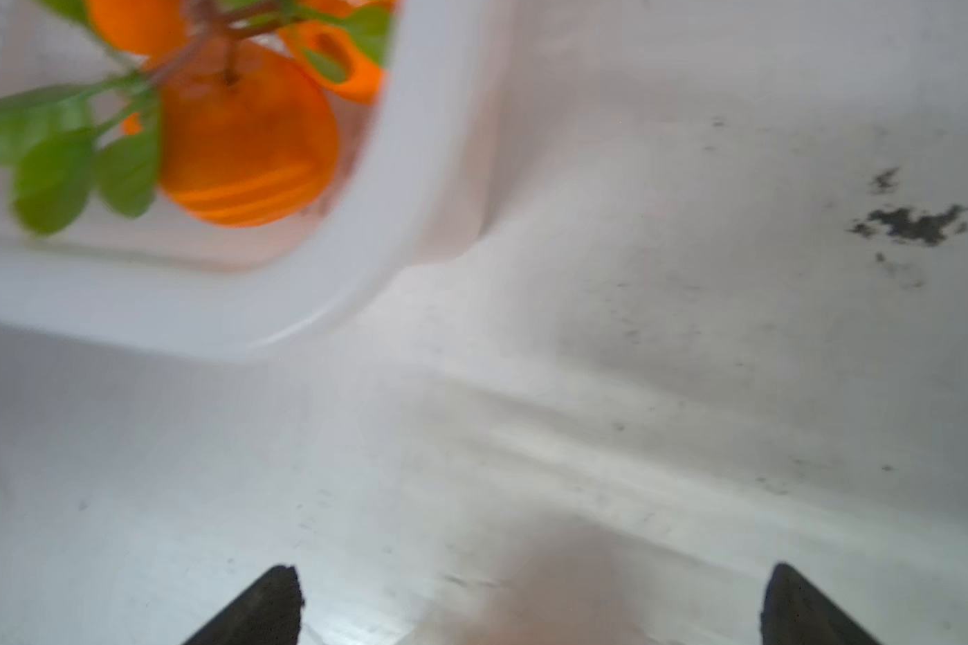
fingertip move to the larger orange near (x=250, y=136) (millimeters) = left 87, then up 72, then forward 88
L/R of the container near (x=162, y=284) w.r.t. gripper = left
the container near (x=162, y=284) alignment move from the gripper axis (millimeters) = left 63, then up 58
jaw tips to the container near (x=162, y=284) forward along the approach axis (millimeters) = 10
